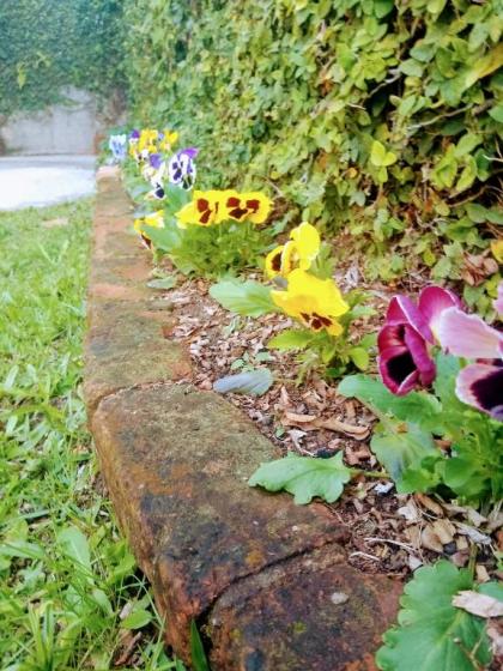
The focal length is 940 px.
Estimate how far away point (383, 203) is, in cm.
91.2
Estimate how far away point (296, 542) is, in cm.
54.7
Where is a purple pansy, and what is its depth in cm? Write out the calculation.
Position in the image: (411, 339)
Opposite edges: (393, 392), (430, 286)
Span in the image = sqrt((430 - 393)**2 + (392 - 286)**2) = 112 px
Physical span ~ 6.3 cm
Distance from the camera = focal length * physical span / span in the image = 940 * 6.3 / 112 = 52.9 cm
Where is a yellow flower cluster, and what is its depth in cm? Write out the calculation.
Position in the image: (304, 284)
Opposite edges: (290, 234), (331, 334)
Span in the image = sqrt((331 - 290)**2 + (334 - 234)**2) = 108 px
Physical span ~ 7.6 cm
Distance from the camera = focal length * physical span / span in the image = 940 * 7.6 / 108 = 66.1 cm
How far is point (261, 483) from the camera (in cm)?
58.9
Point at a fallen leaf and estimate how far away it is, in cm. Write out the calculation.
Position in the image: (246, 382)
Opposite edges: (213, 387), (272, 379)
Span in the image = sqrt((272 - 213)**2 + (387 - 379)**2) = 60 px
Physical span ~ 4.6 cm
Distance from the camera = focal length * physical span / span in the image = 940 * 4.6 / 60 = 72.1 cm
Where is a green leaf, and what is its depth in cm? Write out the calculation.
Position in the image: (304, 477)
Opposite edges: (252, 476), (350, 477)
Span in the image = sqrt((350 - 252)**2 + (477 - 476)**2) = 98 px
Physical span ~ 6.2 cm
Distance from the camera = focal length * physical span / span in the image = 940 * 6.2 / 98 = 59.5 cm
